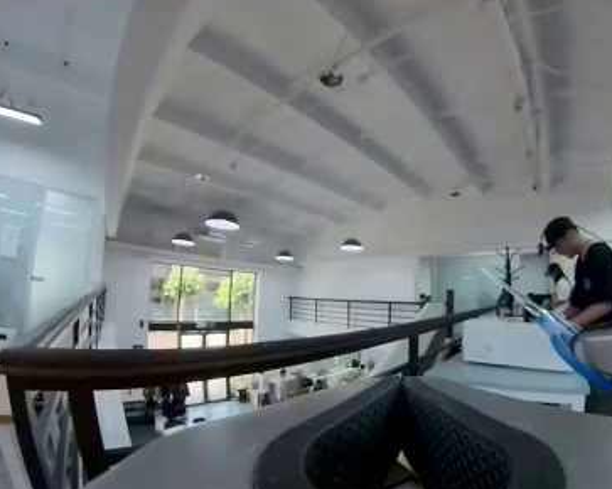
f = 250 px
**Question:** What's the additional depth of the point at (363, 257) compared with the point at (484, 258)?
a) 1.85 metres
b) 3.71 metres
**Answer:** a

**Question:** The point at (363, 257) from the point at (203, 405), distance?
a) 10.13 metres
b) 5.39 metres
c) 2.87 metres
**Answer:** b

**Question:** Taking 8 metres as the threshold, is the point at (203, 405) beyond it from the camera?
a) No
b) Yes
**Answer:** a

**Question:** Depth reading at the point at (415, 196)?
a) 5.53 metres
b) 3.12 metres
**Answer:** a

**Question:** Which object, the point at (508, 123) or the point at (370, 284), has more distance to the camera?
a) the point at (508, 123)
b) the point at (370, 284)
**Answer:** b

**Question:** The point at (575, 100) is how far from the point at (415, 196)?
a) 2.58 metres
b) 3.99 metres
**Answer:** b

